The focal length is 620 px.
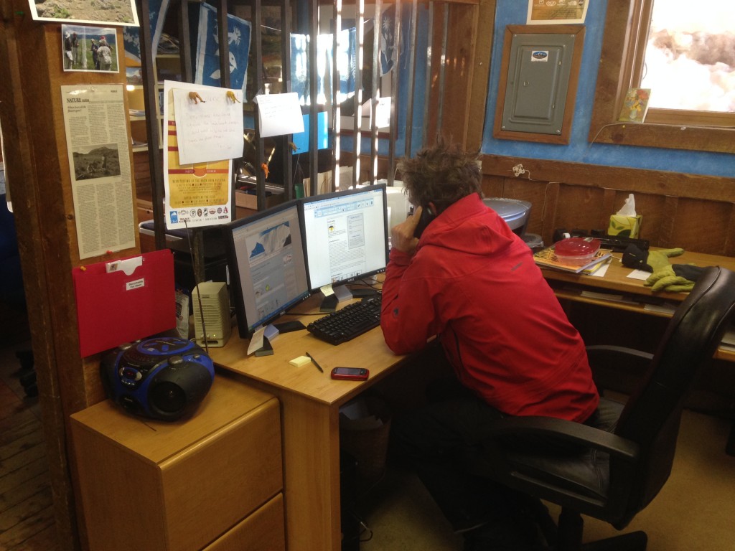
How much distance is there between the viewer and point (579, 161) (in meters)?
2.80

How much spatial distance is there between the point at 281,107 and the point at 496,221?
0.81 metres

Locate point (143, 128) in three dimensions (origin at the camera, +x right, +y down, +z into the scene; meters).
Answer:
(-1.30, -0.86, 3.59)

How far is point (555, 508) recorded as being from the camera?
2.22 metres

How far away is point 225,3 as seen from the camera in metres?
1.79

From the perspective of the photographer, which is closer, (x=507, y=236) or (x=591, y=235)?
(x=507, y=236)

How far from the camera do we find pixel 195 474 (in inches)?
56.3

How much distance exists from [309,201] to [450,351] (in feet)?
2.16

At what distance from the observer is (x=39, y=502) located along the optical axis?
7.13 ft

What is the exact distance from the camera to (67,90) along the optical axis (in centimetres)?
142

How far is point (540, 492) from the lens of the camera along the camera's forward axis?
158cm

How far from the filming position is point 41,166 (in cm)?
147

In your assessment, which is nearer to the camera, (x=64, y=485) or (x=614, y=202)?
(x=64, y=485)

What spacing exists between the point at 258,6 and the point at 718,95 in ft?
6.38

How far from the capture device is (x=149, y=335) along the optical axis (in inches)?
67.6

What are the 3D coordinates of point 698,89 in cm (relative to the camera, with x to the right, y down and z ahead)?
(142, -80, 264)

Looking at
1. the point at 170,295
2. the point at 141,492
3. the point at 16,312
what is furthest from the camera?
the point at 16,312

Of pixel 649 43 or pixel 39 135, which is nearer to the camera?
pixel 39 135

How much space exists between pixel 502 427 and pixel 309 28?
1.52 m

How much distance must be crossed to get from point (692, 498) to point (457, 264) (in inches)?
55.4

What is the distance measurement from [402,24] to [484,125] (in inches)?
24.6

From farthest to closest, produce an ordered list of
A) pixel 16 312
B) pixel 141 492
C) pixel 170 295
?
pixel 16 312, pixel 170 295, pixel 141 492

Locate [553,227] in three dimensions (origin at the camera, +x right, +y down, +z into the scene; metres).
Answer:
(0.88, -0.23, 2.92)
